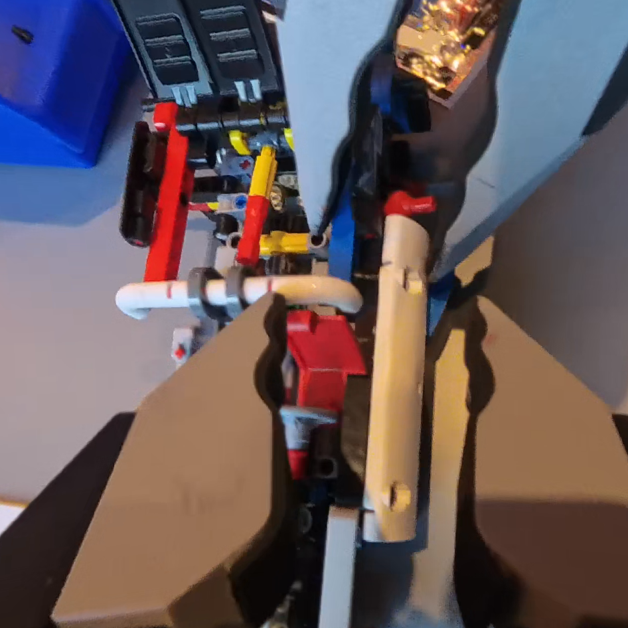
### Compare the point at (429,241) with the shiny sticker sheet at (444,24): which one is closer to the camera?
The point at (429,241).

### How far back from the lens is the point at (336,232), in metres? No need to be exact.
0.17 m.

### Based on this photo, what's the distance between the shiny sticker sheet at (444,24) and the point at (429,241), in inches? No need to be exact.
5 in.

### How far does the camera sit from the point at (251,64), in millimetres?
181 mm.

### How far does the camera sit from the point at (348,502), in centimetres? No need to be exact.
15 cm.

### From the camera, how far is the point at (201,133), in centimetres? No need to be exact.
20 cm.

